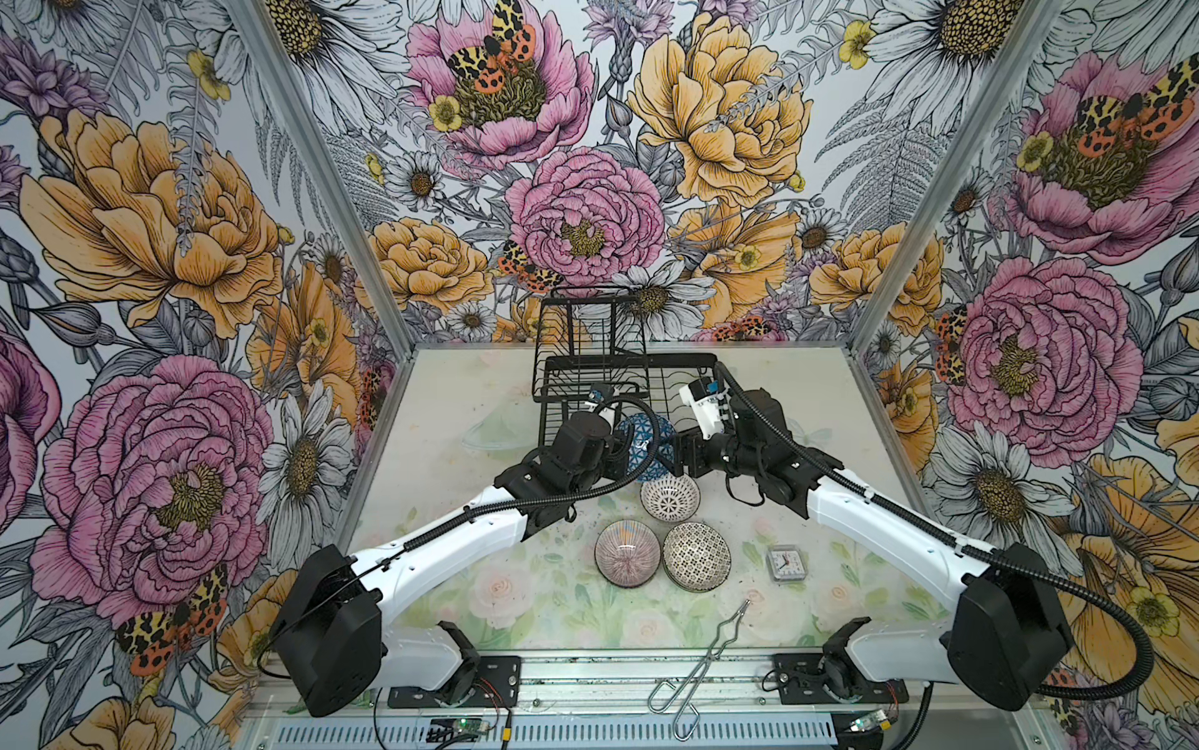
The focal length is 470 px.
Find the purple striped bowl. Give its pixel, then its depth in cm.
(627, 553), 86.7 cm
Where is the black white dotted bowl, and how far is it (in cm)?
(697, 557), 85.8 cm
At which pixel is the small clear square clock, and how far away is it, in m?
(786, 564), 0.858 m
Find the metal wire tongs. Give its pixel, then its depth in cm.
(682, 689), 75.0 cm
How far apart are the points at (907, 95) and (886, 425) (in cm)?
68.9
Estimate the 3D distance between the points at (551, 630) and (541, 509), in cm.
35.3
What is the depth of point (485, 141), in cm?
89.5
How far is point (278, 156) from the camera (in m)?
0.805
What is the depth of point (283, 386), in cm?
81.7
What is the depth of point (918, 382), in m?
1.048
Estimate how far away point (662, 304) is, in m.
1.182
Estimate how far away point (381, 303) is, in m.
1.139
